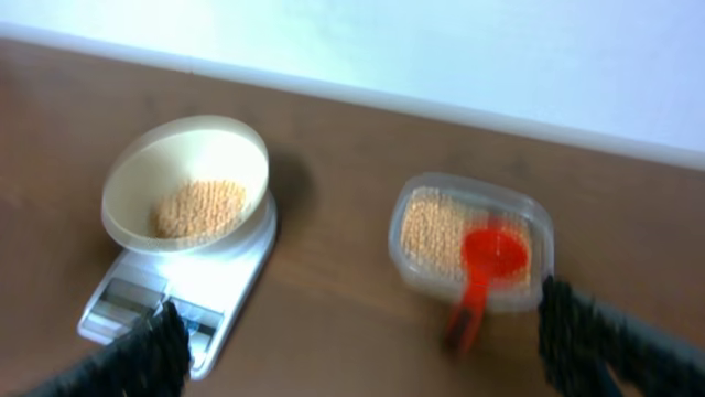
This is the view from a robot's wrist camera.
The bowl at x=204, y=148 is on the left or the right of the end effector?
Left
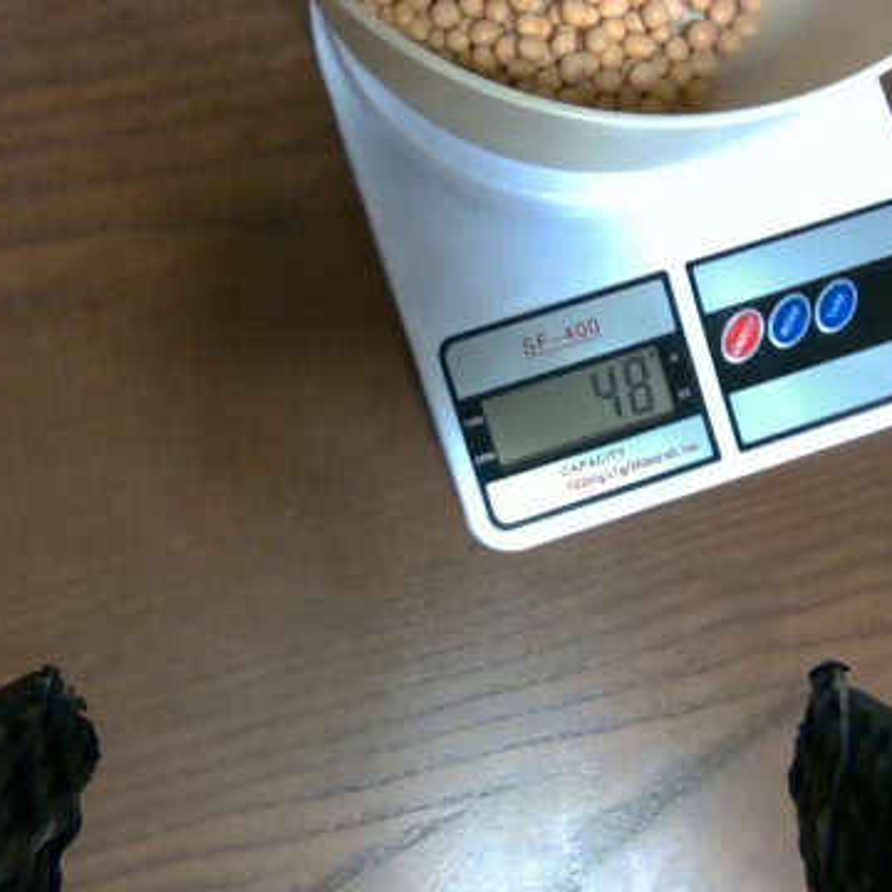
The white scale at x=677, y=320 is on the left or the right of the end effector?
Right
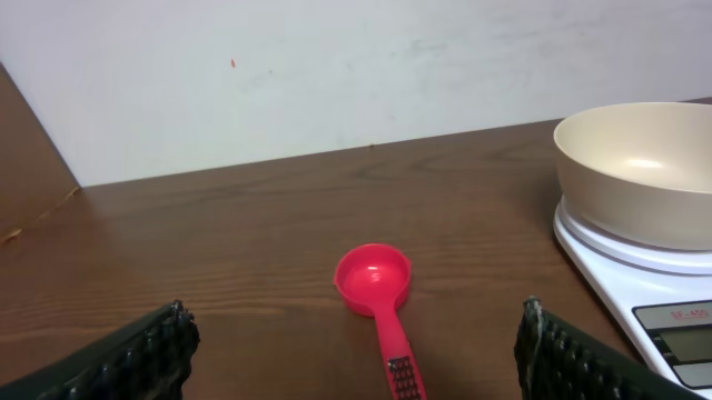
The red scoop at x=372, y=279 is on the left or the right of the end effector?
Right
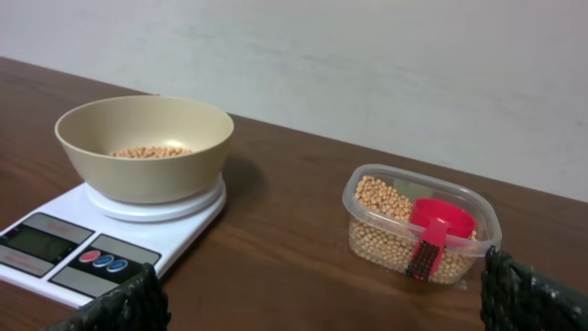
The bowl at x=111, y=125 is on the left or the right of the end effector?
Left
